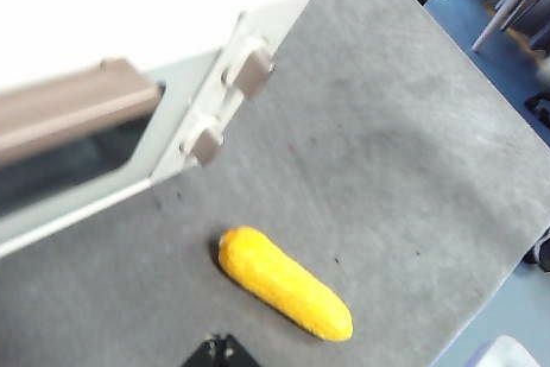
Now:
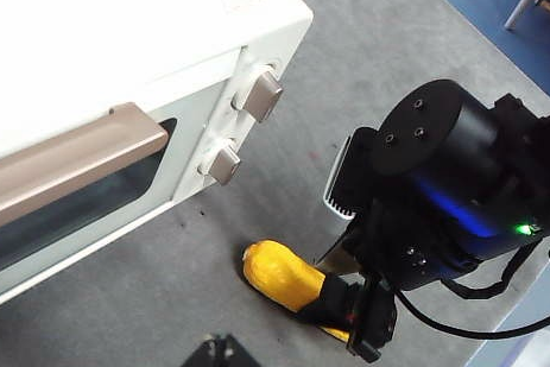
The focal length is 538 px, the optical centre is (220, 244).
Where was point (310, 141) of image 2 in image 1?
[290, 134]
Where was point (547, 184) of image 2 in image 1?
moved
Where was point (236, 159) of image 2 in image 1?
[220, 140]
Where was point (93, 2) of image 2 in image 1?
out of view
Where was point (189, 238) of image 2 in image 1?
[164, 220]
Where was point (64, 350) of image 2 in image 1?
[28, 327]
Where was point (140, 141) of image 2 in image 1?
[130, 95]
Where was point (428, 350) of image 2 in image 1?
[396, 348]
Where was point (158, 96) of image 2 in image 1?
[149, 56]
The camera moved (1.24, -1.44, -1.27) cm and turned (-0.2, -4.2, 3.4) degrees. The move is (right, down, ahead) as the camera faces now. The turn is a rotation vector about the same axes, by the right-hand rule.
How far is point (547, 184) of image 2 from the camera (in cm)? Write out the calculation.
In image 1: it moved, so can't triangulate
Depth ≈ 28.0 cm
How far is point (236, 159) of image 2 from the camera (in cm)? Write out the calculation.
In image 1: (220, 140)
Lens distortion: small
Without the rotation = (220, 140) rotated by (0.2, 4.2, -3.4) degrees = (253, 137)
Disparity in y = 137 - 159 = -22 px
Pixels from centre = 137 - 244 = -107 px
Depth = (focal length · move down - pixels from centre · move ahead) / disparity = (538 · (-1.44) - (-107) · (-1.27)) / (-22) = (-774.72 - 135.89) / (-22) = -910.61 / (-22) = 41.4 cm
